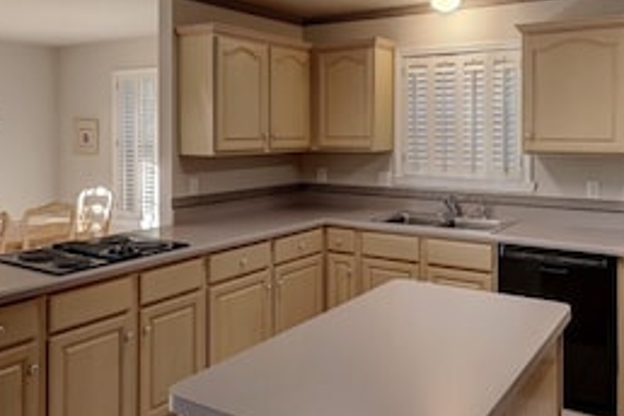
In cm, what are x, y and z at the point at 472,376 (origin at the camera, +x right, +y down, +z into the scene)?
(38, 39, 157)

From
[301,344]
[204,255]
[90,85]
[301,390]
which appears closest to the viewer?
[301,390]

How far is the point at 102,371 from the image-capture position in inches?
114

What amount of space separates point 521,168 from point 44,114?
524cm

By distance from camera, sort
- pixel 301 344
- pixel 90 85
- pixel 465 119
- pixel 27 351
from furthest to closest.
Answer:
pixel 90 85, pixel 465 119, pixel 27 351, pixel 301 344

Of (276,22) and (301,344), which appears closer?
(301,344)

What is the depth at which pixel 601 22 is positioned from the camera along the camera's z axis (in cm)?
346

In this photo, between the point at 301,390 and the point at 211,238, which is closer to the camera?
the point at 301,390

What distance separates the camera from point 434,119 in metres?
4.46

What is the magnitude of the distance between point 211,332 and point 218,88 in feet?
4.65

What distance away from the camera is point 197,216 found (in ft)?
13.8

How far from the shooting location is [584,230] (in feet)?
12.5

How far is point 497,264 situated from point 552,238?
34 centimetres

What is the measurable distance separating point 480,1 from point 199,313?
2.71 metres

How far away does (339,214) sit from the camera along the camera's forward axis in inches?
184

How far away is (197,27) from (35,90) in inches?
153

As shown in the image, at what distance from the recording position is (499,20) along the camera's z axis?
4.11 metres

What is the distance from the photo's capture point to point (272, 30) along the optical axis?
15.2 ft

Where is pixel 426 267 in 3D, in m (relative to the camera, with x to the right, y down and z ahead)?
(0.68, 0.32, 3.83)

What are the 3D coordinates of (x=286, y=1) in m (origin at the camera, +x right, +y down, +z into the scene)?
(-0.18, -1.46, 4.25)

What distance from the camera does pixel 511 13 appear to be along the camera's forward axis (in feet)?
13.3

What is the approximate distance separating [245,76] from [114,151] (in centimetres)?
308

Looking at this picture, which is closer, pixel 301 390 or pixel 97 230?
pixel 301 390
